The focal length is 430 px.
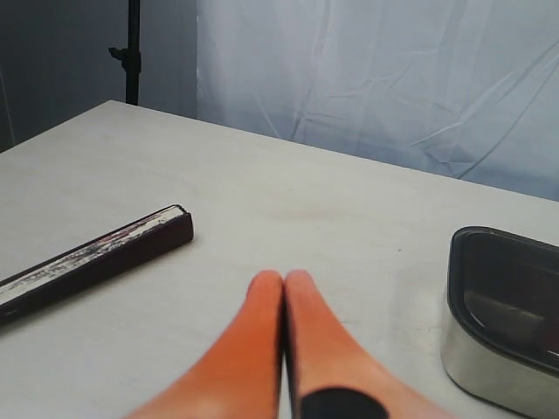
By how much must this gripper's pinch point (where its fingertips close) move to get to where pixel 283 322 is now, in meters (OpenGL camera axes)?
(-0.001, 0.002, 0.023)

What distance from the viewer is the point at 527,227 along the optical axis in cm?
58.4

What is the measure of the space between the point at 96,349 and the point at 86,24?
983mm

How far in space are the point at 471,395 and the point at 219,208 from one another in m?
0.311

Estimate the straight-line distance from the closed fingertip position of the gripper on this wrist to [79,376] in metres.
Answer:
0.249

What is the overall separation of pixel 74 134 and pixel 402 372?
52.4cm

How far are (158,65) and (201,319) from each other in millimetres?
592

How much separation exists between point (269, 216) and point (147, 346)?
219mm

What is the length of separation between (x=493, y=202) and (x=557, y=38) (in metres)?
0.256

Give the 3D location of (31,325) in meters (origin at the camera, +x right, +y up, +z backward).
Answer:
(-0.188, -0.103, -0.332)

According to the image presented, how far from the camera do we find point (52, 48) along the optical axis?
45.02 inches

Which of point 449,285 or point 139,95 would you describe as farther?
point 139,95

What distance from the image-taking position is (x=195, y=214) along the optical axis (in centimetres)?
49.1

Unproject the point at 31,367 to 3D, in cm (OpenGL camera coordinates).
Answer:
(-17.1, -12.3, -30.1)

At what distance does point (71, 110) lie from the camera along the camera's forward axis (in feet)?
4.040

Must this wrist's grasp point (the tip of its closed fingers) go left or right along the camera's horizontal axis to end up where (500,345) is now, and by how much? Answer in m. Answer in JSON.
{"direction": "right", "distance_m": 0.147}

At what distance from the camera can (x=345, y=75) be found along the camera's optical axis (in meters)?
0.723

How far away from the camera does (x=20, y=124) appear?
1.324 meters

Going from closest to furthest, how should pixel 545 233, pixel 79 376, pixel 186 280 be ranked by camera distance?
pixel 79 376, pixel 186 280, pixel 545 233

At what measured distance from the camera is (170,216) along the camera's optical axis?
423 mm

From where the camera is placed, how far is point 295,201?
55.0 cm

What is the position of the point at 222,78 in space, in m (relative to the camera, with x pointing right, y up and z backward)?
(-0.102, 0.203, -0.780)

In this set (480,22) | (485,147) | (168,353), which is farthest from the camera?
(485,147)

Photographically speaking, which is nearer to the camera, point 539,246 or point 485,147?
point 539,246

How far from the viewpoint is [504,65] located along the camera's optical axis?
66.3 centimetres

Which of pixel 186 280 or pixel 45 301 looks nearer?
pixel 45 301

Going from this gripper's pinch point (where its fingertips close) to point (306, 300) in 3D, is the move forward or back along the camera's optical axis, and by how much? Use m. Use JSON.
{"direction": "back", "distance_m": 0.023}
